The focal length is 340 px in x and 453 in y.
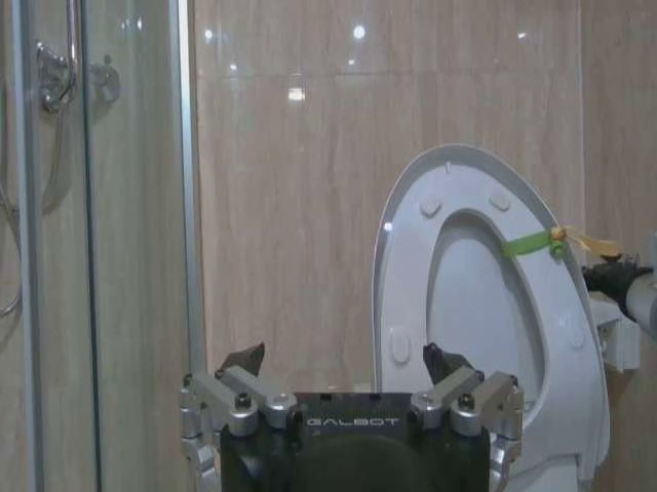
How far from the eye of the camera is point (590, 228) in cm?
91.8

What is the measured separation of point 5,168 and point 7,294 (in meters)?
0.25

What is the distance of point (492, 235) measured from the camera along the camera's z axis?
629 mm

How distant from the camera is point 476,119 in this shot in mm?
928

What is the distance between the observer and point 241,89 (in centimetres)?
94.1

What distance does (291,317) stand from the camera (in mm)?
910

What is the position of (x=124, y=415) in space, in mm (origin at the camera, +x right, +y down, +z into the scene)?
(-426, 253, 679)

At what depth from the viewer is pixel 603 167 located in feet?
2.90

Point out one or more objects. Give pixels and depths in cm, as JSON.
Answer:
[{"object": "lid", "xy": [559, 338], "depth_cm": 56.1}]

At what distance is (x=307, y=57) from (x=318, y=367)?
0.65m

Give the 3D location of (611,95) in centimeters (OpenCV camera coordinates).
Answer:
(72.5, -30.4, 86.1)

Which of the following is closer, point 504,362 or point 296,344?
point 504,362

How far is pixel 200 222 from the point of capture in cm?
91.3

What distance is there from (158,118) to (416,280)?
2.268 feet

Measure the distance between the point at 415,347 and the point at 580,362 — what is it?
27.5cm

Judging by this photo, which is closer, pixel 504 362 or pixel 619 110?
pixel 504 362

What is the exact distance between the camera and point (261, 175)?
3.020 ft

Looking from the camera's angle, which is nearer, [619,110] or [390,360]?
[390,360]
